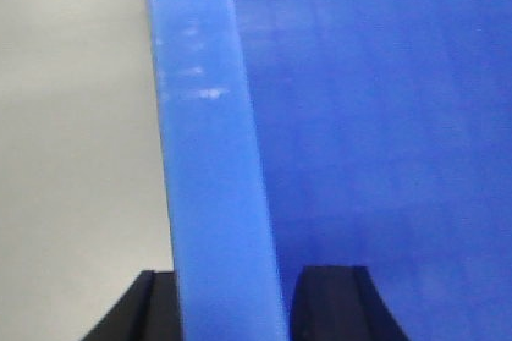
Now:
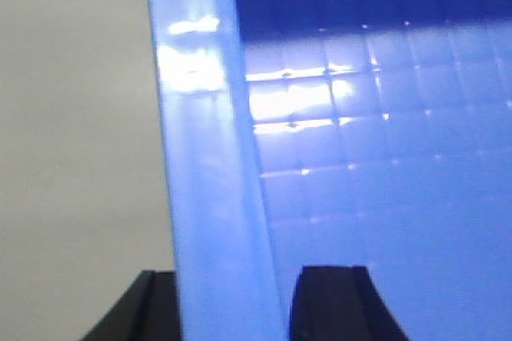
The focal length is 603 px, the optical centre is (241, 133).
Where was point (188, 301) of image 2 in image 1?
[190, 303]
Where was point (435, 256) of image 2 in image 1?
[434, 256]
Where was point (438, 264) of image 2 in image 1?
[436, 265]
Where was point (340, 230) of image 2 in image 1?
[339, 230]
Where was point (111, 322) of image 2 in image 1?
on the gripper
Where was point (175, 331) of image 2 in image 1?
on the gripper
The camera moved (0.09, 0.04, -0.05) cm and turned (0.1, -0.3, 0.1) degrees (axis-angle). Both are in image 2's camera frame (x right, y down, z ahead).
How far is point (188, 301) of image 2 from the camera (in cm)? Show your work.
Match in image 1: (190, 303)
Lens distortion: small
Without the rotation = (190, 303) rotated by (-0.1, 0.3, -0.1) degrees = (193, 304)
Disparity in x = 193 - 188 = 5 px, too small to triangulate
Estimated depth: about 10.0 cm
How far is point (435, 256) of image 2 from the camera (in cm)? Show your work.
Match in image 1: (434, 256)
Lens distortion: small
Without the rotation = (434, 256) rotated by (-0.1, 0.3, -0.1) degrees = (438, 257)
Disparity in x = 438 - 435 = 3 px, too small to triangulate
Estimated depth: about 25.9 cm
